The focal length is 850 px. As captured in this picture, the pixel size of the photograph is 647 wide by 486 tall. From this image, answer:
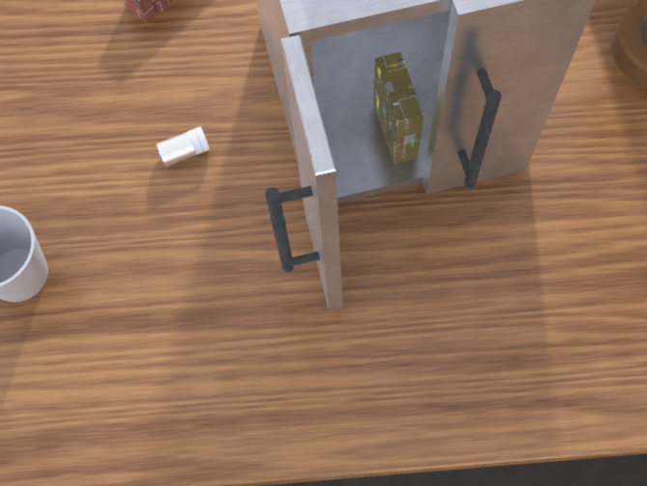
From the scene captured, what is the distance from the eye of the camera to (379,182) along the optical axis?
0.886m

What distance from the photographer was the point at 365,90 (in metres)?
0.928

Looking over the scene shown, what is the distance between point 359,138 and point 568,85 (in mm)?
244

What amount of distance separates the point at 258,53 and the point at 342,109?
12.6cm

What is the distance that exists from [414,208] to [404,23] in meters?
0.221

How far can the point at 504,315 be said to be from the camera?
2.768 ft

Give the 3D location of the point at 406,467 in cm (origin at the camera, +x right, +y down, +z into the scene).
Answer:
(7.8, 20.8, 79.3)

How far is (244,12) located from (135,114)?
0.576ft

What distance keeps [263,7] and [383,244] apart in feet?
0.867

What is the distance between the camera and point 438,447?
79.9 centimetres

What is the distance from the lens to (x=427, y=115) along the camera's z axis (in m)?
0.914

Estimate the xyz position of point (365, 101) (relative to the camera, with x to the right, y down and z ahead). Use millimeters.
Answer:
(45, -152, 923)

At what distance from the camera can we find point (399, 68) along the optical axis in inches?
32.79

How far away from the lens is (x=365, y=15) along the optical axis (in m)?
0.611

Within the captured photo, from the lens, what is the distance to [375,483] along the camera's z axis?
1.384 meters

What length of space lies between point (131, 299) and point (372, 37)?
38.8 centimetres

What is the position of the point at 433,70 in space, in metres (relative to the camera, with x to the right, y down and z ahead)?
(0.121, -0.189, 0.934)

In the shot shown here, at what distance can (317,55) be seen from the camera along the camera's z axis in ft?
3.105
